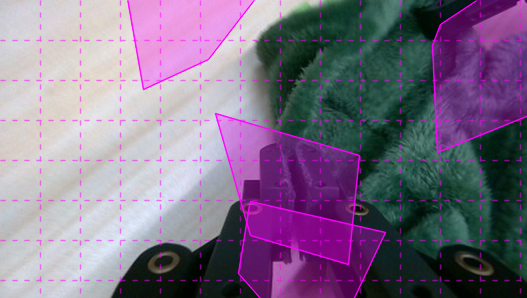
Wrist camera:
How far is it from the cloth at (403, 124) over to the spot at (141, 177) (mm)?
around 122 mm
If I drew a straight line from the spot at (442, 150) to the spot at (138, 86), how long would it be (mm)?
around 149 mm
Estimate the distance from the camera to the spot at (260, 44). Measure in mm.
around 145 mm
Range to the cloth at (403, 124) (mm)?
around 115 mm
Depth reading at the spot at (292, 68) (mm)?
around 130 mm
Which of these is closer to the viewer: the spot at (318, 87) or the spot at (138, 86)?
the spot at (318, 87)
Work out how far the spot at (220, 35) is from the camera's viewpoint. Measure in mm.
around 167 mm
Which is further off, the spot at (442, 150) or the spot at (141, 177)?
the spot at (141, 177)
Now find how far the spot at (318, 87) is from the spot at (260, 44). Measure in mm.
around 49 mm
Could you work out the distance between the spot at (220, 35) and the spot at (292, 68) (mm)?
around 63 mm
